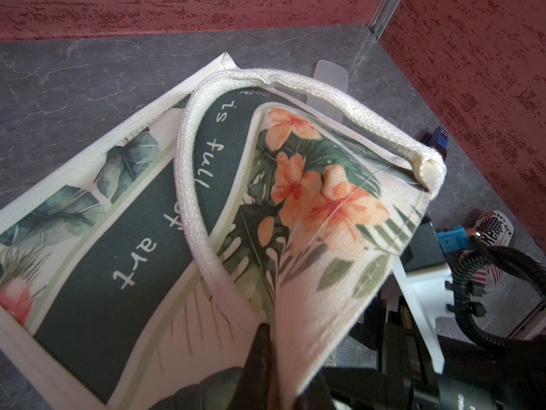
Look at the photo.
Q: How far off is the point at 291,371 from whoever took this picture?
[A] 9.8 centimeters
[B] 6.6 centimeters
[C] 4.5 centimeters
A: B
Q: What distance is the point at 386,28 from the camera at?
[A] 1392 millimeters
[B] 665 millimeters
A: B
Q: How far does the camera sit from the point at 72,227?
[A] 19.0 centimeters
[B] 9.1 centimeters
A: A
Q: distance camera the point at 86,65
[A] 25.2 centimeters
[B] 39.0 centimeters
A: B
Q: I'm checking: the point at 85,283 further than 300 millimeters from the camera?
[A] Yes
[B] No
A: B
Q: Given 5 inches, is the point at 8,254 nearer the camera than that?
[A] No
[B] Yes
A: A
